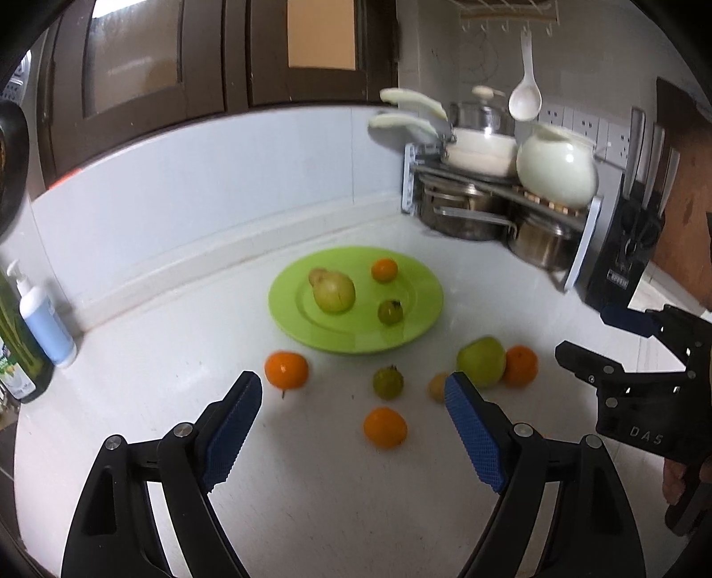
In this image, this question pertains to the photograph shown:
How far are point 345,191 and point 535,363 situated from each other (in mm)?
452

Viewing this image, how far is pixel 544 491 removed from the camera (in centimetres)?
14.6

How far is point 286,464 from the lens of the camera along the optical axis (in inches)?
7.45

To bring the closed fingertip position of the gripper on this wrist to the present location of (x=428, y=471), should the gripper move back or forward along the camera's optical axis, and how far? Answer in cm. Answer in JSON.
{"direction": "forward", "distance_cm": 5.1}

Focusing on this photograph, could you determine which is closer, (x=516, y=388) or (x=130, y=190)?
(x=516, y=388)

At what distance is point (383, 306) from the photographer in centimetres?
30.2

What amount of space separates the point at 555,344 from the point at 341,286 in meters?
0.28

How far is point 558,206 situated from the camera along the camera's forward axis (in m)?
0.33

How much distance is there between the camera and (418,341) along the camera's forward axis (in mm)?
298

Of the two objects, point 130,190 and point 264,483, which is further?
point 130,190

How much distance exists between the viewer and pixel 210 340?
30.1 centimetres

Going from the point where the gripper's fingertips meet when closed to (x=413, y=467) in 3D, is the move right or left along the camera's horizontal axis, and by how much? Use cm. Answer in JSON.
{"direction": "right", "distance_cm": 4.9}

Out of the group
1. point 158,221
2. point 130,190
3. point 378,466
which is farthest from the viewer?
point 158,221

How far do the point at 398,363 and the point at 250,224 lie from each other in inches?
13.39

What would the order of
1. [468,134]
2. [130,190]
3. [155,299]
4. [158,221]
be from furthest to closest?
[468,134] → [155,299] → [158,221] → [130,190]

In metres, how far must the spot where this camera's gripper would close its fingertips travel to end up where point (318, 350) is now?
0.17

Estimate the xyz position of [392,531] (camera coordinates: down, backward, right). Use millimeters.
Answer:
(166, -144, 28)

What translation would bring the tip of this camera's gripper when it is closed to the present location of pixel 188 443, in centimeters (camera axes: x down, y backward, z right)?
(0.7, 6.9, -4.8)

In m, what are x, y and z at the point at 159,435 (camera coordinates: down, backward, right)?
(0.131, -0.195, -0.190)

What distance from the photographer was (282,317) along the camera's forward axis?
0.31 metres

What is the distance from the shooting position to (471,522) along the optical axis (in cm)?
14.1

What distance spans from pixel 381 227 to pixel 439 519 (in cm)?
51.2

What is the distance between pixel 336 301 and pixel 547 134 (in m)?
0.40

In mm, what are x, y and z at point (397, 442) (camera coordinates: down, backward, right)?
(109, -190, 34)

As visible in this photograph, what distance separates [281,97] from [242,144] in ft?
0.47

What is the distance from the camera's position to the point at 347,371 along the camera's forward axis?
0.27m

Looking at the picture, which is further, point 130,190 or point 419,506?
point 130,190
